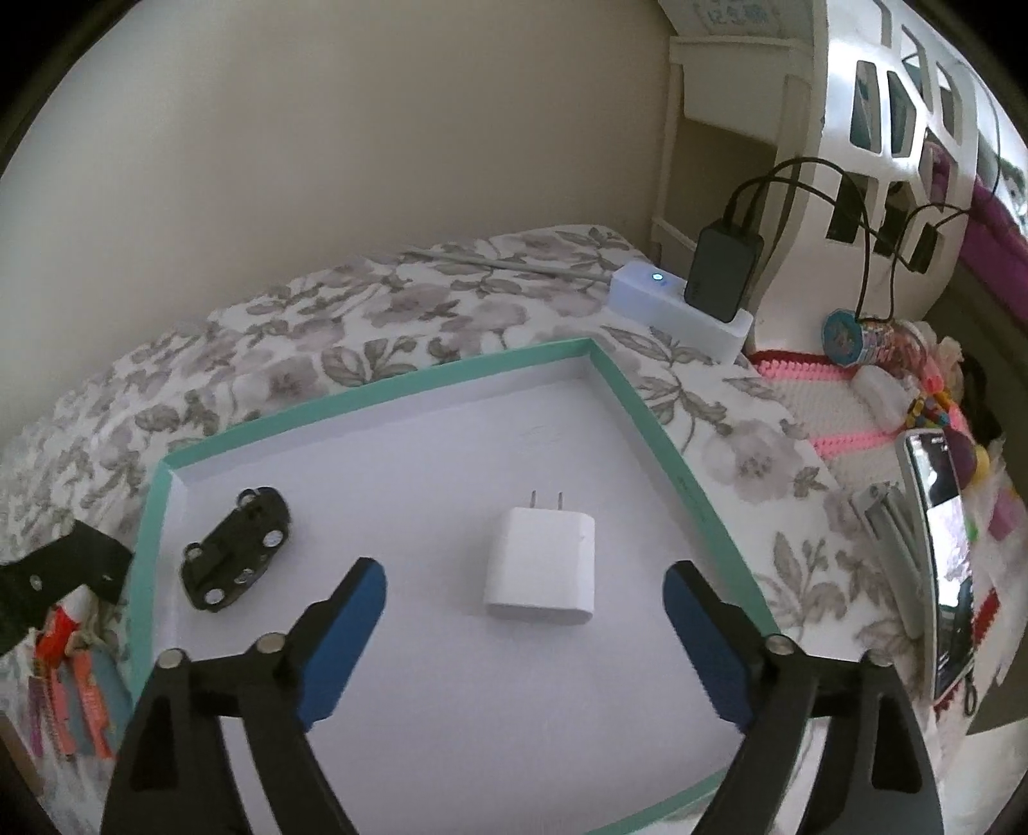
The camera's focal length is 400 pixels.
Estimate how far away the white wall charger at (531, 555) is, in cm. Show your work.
Real size ≈ 3.9 cm
Opposite edges: (492, 551), (594, 562)
Apparent size = sqrt((594 - 492)^2 + (562 - 551)^2) = 103 px
Depth = focal length * real size / apparent size = 400 * 3.9 / 103 = 15.1 cm
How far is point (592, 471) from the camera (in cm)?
20.3
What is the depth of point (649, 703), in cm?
13.2
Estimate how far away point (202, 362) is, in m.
0.281
